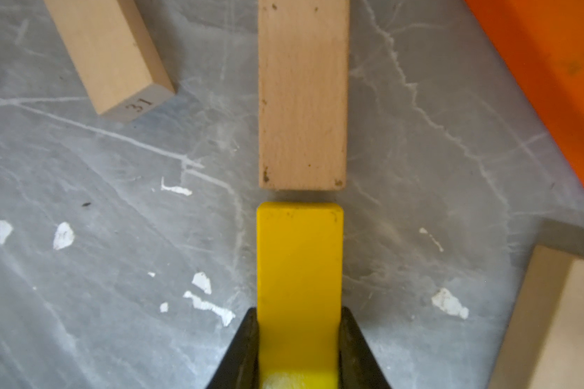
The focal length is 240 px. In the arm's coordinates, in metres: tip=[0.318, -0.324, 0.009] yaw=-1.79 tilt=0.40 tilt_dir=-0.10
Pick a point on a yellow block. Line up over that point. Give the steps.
Yellow block: pixel (299, 262)
Going straight down, the gripper lands at: (293, 321)
Error right in the image ~ 0.002 m
Error up in the image ~ 0.028 m
Image right, in the arm's axes = (cos(yaw), sin(yaw)) = (cos(-1.79), sin(-1.79)) = (-0.217, -0.976)
Image up, in the arm's axes = (-sin(yaw), cos(yaw)) = (0.976, -0.217)
Move = error right * image right + error up * image up = 0.002 * (-0.217, -0.976) + 0.028 * (0.976, -0.217) = (0.027, -0.008) m
Target = tip + move = (0.318, -0.324) + (0.027, -0.008) = (0.345, -0.332) m
Distance to move = sqrt(0.027**2 + (-0.008)**2) = 0.028 m
Lined up already (within 0.02 m)? 0.028 >= 0.02, so no
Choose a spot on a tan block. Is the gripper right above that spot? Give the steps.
Tan block: pixel (302, 94)
Going straight down, the gripper lands at: (293, 321)
Error right in the image ~ 0.004 m
Error up in the image ~ 0.081 m
Image right, in the arm's axes = (cos(yaw), sin(yaw)) = (cos(-1.79), sin(-1.79)) = (-0.217, -0.976)
Image up, in the arm's axes = (-sin(yaw), cos(yaw)) = (0.976, -0.217)
Move = error right * image right + error up * image up = 0.004 * (-0.217, -0.976) + 0.081 * (0.976, -0.217) = (0.078, -0.021) m
Target = tip + move = (0.318, -0.324) + (0.078, -0.021) = (0.396, -0.345) m
Distance to move = sqrt(0.078**2 + (-0.021)**2) = 0.081 m
Lined up (within 0.02 m)? 0.081 >= 0.02, so no
